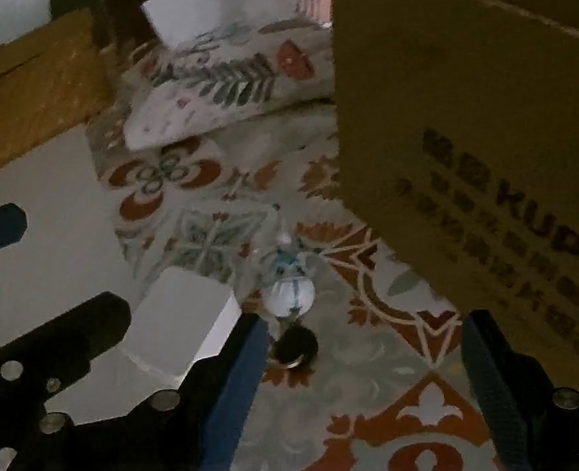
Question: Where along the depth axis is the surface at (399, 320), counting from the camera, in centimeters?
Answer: 19.6

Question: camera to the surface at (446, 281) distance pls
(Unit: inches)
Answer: 7.4

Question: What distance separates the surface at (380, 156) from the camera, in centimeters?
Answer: 18.7

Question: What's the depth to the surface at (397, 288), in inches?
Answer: 8.2

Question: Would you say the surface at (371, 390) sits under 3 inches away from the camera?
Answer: Nope

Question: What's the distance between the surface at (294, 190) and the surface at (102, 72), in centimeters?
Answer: 27.0

